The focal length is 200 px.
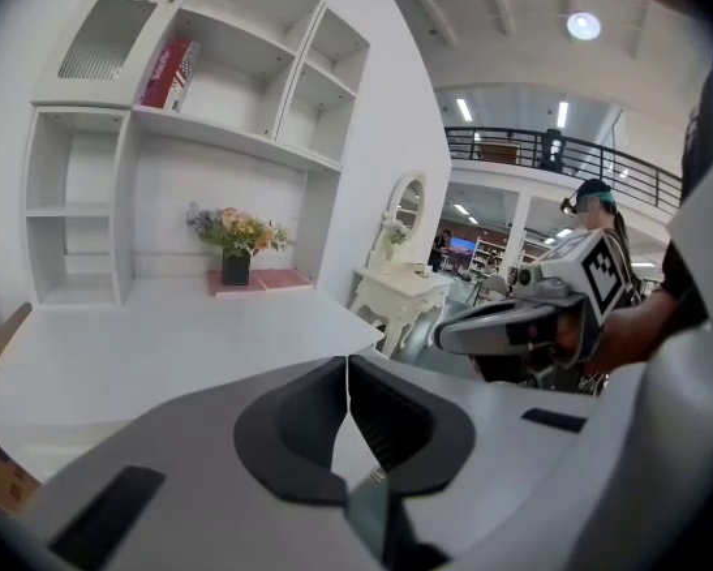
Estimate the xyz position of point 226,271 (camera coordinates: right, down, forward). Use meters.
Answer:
(-0.449, -0.040, 0.598)

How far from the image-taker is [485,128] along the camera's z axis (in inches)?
129.29

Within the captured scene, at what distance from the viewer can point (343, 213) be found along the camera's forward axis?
112.2cm

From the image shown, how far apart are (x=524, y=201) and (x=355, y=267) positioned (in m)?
3.826

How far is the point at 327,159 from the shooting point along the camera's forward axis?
2.084ft

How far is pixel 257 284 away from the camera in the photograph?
708mm

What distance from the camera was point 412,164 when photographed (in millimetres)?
1468

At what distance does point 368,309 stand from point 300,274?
69.0cm

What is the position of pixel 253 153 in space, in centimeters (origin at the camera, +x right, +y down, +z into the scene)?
(-39.4, -50.4, 59.8)

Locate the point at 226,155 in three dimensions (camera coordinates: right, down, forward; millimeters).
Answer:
(-494, -486, 562)

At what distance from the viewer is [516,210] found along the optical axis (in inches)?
119.43

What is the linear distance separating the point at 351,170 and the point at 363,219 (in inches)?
13.44

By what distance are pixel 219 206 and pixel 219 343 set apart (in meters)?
0.542

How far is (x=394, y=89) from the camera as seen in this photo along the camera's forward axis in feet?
3.244

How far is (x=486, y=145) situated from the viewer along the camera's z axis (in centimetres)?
336.5

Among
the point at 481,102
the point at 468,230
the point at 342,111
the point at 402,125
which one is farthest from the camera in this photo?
the point at 468,230

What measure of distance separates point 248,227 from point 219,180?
1.088 ft

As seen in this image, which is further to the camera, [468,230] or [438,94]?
[468,230]

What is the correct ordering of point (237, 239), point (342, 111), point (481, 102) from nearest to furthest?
point (237, 239), point (342, 111), point (481, 102)

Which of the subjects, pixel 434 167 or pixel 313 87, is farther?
pixel 434 167

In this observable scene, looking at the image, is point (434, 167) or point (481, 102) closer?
point (434, 167)

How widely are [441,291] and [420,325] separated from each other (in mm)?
1120

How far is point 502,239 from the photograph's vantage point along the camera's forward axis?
4.795 metres
